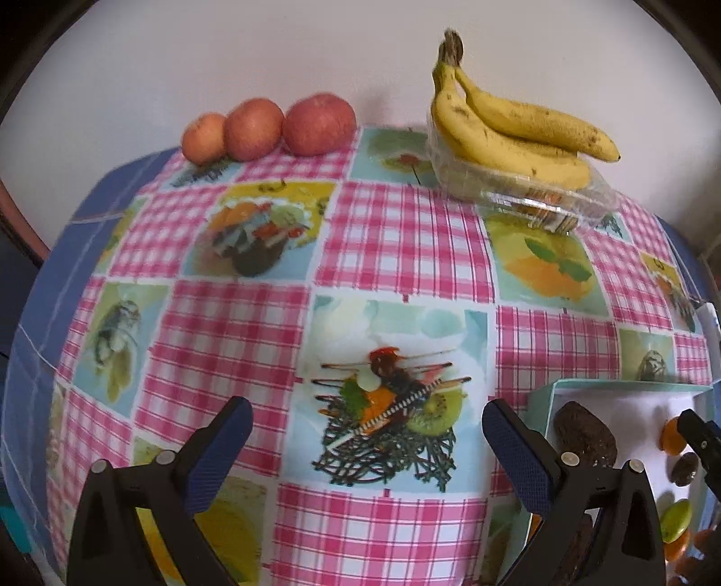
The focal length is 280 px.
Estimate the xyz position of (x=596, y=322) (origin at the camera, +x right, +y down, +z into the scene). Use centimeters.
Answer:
(18.3, 0.4, 16.3)

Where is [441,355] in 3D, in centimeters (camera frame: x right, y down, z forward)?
(4.6, 2.3, 16.3)

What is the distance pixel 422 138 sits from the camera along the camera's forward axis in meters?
0.28

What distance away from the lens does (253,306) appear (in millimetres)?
178

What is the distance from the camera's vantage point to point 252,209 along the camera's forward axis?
21.8 centimetres

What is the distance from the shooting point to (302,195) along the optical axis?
224mm

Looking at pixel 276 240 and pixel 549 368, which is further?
pixel 276 240

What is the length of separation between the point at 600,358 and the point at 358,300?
0.625 feet

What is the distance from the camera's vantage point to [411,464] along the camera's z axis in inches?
5.42

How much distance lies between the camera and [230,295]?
18.2cm

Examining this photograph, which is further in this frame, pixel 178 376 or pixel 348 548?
pixel 178 376

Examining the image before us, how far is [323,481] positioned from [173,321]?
0.16 metres

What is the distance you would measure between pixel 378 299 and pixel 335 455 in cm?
9.9

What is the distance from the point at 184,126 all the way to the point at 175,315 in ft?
1.15

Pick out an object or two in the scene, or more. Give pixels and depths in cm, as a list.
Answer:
- pink checked tablecloth (406, 235): 19.9 cm

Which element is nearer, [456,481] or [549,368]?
[456,481]

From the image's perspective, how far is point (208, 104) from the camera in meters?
0.26

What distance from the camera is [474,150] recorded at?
0.16 m
